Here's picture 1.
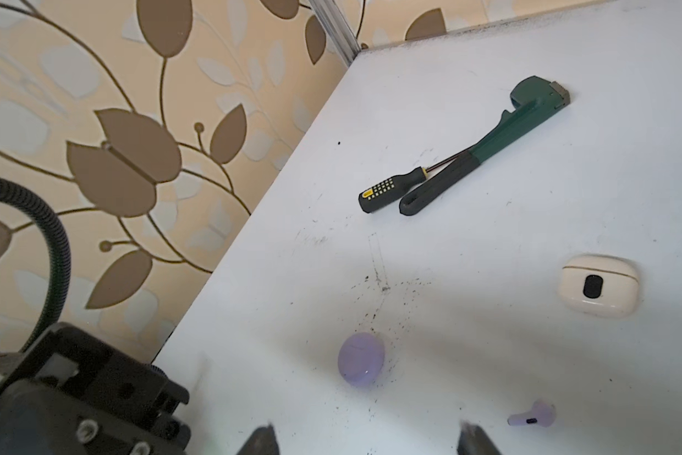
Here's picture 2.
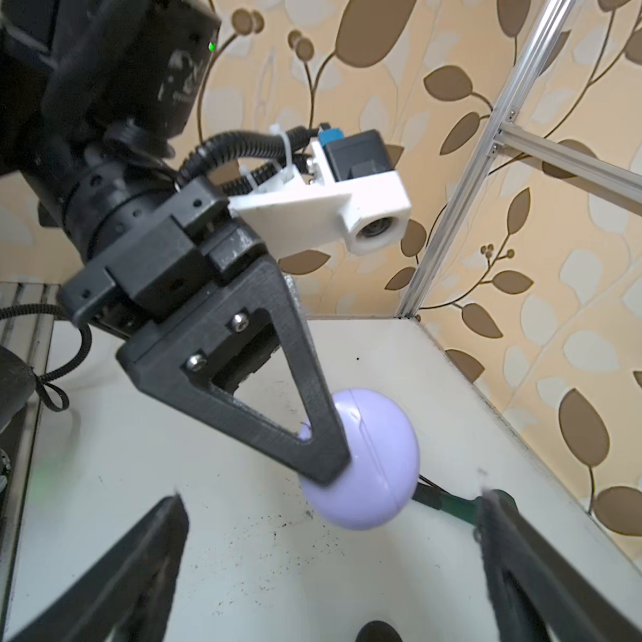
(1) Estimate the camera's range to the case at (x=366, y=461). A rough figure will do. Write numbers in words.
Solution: Fourteen centimetres
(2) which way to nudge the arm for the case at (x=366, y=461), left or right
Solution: Right
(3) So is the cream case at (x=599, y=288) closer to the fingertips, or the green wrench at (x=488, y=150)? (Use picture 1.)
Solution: The cream case
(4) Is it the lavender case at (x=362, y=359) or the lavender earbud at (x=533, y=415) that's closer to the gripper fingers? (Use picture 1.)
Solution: The lavender earbud
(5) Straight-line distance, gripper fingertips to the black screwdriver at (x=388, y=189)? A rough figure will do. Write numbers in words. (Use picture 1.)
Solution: Thirty-nine centimetres
